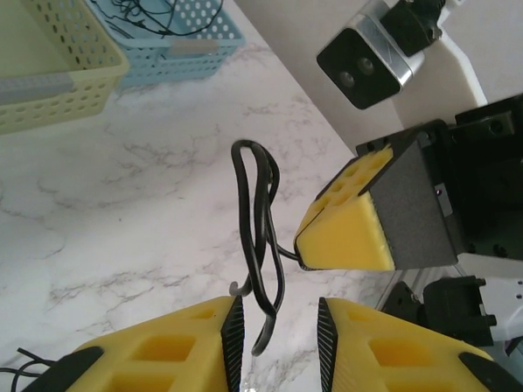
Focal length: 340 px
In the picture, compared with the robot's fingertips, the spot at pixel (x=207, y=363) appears lower.
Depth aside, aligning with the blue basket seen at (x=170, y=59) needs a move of 14.3 centimeters to the left and 3.0 centimeters up.
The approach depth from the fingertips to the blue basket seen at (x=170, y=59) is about 38.7 centimeters.
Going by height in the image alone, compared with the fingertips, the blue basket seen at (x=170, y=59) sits higher.
